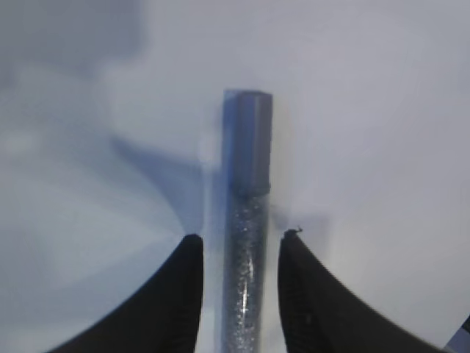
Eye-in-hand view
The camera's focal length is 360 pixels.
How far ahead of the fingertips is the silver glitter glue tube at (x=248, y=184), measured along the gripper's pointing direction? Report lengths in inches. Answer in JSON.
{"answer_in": 0.2}
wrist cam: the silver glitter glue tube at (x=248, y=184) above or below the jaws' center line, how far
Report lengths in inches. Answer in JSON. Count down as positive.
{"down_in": -1.0}
